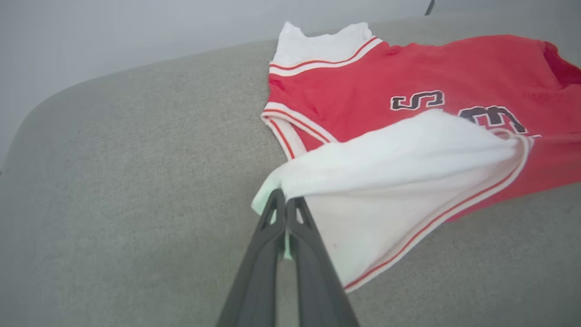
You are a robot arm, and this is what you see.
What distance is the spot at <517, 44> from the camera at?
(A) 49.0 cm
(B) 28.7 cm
(B) 28.7 cm
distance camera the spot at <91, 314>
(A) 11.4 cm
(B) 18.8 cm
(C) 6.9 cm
(B) 18.8 cm
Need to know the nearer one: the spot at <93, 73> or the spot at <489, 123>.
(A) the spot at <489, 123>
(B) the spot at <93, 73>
(A) the spot at <489, 123>
